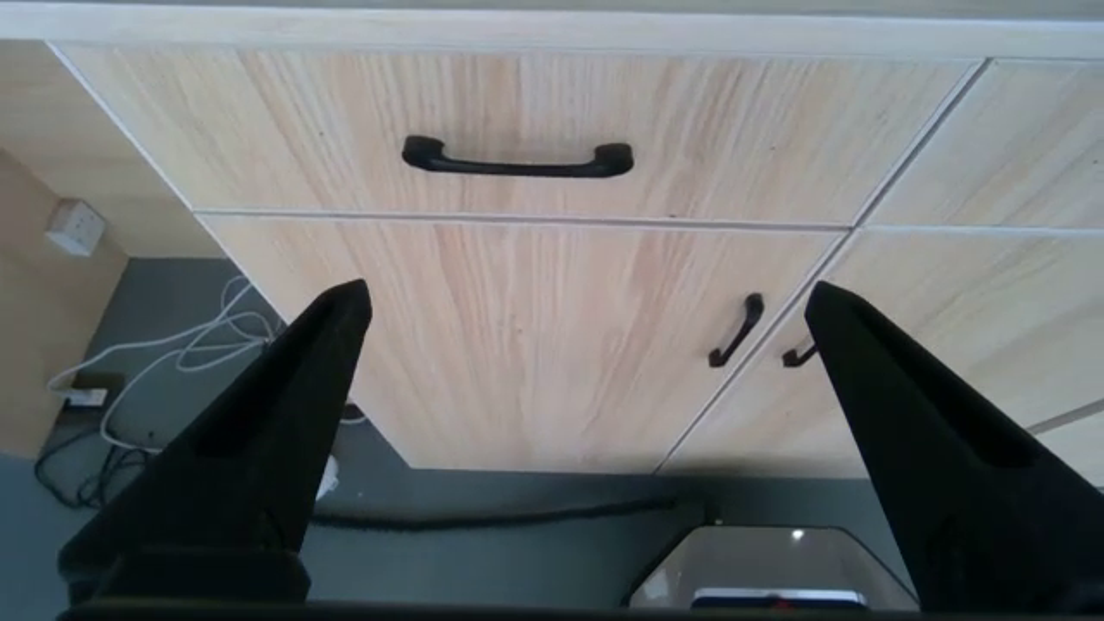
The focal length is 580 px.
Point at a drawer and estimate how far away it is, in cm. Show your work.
Pixel: (768, 138)
Edge pixels: (128, 128), (911, 142)
Apparent span = √((911 − 128)² + (142 − 128)²) = 783 px
True span ≈ 43.0 cm
Distance = focal length × true span / apparent span = 580 × 43.0 / 783 = 31.9 cm
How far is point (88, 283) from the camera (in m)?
1.099
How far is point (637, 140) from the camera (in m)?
0.319
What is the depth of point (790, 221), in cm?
38.1
